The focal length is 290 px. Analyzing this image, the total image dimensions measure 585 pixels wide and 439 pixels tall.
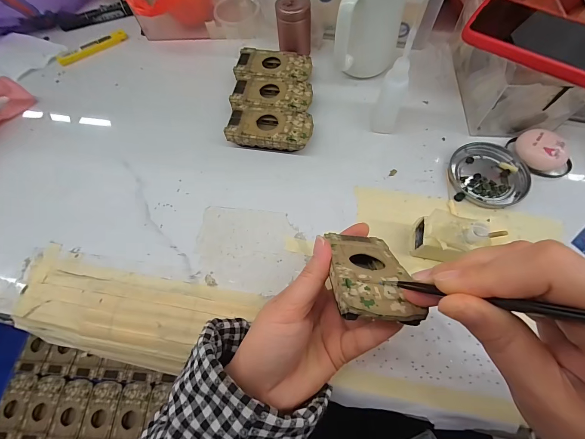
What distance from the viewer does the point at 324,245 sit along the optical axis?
0.656 feet

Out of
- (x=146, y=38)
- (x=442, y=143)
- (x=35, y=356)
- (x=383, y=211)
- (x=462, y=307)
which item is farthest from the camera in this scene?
(x=35, y=356)

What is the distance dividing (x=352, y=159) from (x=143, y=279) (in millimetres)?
258

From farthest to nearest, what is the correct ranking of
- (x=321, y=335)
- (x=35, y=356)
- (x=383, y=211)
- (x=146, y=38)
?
1. (x=35, y=356)
2. (x=146, y=38)
3. (x=383, y=211)
4. (x=321, y=335)

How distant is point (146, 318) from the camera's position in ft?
0.849

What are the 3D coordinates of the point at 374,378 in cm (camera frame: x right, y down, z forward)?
(6.9, 13.3, 23.9)

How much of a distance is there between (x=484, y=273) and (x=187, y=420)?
0.184 metres

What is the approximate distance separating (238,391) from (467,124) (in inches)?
14.49

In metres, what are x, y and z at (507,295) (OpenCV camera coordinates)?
(0.082, 0.029, 0.109)

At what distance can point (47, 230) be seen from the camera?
43.0 centimetres

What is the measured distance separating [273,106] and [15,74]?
389 mm

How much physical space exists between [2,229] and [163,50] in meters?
0.337

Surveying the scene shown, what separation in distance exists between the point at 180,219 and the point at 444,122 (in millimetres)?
331

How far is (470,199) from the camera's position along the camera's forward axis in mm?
301

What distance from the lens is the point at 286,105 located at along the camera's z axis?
34.1 cm

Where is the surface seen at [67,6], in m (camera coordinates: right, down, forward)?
(-0.365, -0.344, 0.464)

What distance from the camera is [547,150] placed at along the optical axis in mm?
298

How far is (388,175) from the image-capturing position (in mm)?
320

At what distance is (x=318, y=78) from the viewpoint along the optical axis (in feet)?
1.259

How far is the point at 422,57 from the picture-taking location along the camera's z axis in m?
0.403

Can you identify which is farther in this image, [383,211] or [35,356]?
[35,356]

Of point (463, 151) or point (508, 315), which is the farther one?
point (463, 151)

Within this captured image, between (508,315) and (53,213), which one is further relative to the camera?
(53,213)
